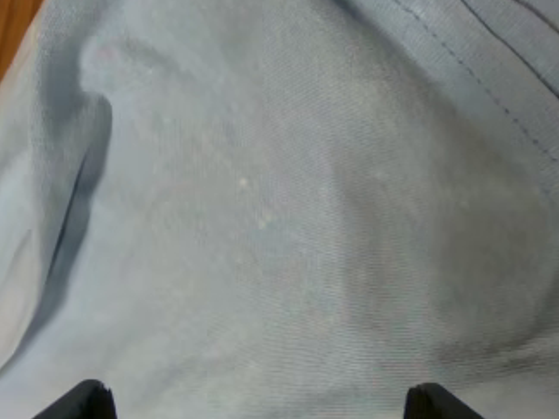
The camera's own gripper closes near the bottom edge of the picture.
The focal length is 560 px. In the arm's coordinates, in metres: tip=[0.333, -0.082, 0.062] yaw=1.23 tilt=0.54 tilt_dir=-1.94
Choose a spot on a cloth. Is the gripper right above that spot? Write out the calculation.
Cloth: pixel (352, 173)
Where the gripper would land: (395, 245)
Gap right in the picture ≈ -0.014 m
Gap up in the picture ≈ 0.017 m
Picture right, in the arm's axes = (cos(yaw), sin(yaw)) = (cos(1.23), sin(1.23)) = (0.334, 0.942)
Picture up, in the arm's axes = (-sin(yaw), cos(yaw)) = (-0.942, 0.334)
Move = gap right · picture right + gap up · picture up = -0.014 · (0.334, 0.942) + 0.017 · (-0.942, 0.334) = (-0.021, -0.008) m
Target = tip + move = (0.333, -0.082) + (-0.021, -0.008) = (0.312, -0.090) m
Length of the move = √((-0.021)² + (-0.008)²) = 0.022 m
Lined up (within 0.02 m)? 0.022 ≥ 0.02, so no
